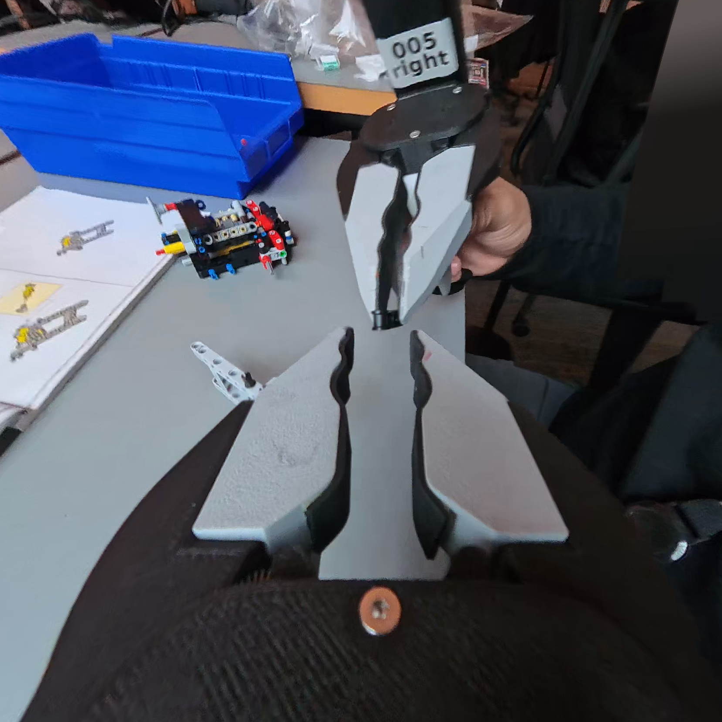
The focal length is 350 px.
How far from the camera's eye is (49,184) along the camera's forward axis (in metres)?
0.445

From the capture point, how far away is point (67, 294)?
0.314 meters

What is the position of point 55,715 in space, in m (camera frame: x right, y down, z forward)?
(-0.038, 0.044, 0.046)

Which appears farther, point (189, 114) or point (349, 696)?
point (189, 114)

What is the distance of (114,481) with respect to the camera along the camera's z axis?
8.47 inches

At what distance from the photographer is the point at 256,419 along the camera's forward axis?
9.0 cm

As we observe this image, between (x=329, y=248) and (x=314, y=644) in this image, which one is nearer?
(x=314, y=644)

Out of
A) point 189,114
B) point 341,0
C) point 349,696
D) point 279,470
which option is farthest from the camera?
point 341,0

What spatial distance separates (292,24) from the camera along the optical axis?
55.3 cm

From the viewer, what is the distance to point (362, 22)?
56.3 cm

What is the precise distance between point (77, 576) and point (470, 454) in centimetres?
21.5

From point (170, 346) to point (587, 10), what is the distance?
3.703ft

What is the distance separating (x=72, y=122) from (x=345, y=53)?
1.327 ft

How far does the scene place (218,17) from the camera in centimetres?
79.7

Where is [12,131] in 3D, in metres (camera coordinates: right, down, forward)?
(-0.384, -0.255, 0.424)

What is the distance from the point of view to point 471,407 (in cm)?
9.0

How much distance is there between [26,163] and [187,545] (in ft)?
2.079

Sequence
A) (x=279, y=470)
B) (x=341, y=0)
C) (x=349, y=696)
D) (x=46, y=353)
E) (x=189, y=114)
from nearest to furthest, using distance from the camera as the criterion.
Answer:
(x=349, y=696) < (x=279, y=470) < (x=46, y=353) < (x=189, y=114) < (x=341, y=0)

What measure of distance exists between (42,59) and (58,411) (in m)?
0.490

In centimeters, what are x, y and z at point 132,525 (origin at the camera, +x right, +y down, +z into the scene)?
(-4.1, 3.0, 6.7)

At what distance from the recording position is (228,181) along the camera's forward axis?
0.414 metres

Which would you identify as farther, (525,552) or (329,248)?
(329,248)

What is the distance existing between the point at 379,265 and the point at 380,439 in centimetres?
12.1
